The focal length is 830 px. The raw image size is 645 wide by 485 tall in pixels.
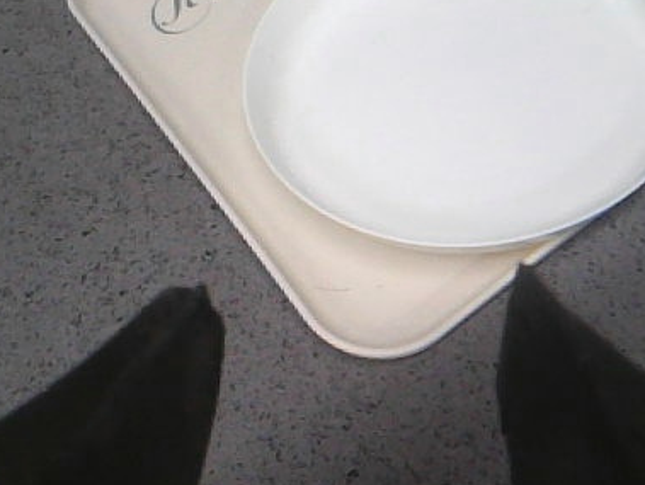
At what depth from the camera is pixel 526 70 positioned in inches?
13.69

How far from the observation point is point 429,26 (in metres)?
0.37

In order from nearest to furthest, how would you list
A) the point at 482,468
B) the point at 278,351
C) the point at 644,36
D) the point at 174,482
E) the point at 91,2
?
the point at 174,482 → the point at 482,468 → the point at 278,351 → the point at 644,36 → the point at 91,2

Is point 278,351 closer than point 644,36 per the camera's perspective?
Yes

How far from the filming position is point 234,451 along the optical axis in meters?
0.30

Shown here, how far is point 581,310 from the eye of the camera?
0.30 meters

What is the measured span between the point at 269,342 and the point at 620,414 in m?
0.24

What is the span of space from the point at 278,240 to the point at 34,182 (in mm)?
116

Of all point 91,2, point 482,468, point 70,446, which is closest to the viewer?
point 70,446

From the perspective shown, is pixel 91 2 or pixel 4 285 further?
pixel 91 2

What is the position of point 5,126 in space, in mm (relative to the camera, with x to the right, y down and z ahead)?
(-145, -54, 388)

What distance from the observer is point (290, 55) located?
1.200ft

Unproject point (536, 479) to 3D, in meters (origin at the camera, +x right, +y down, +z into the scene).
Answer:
(0.027, 0.030, 0.109)

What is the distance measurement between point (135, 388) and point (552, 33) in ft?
1.00

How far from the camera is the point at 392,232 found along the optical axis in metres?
0.32

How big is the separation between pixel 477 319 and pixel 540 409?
7.97 inches

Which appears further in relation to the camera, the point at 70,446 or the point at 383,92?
the point at 383,92

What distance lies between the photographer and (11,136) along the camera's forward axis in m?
0.39

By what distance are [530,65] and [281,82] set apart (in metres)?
0.11

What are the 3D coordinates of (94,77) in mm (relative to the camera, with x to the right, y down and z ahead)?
(-108, -78, 394)

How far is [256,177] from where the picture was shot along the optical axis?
350mm

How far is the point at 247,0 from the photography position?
1.311 ft

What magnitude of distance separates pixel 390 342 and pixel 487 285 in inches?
1.66
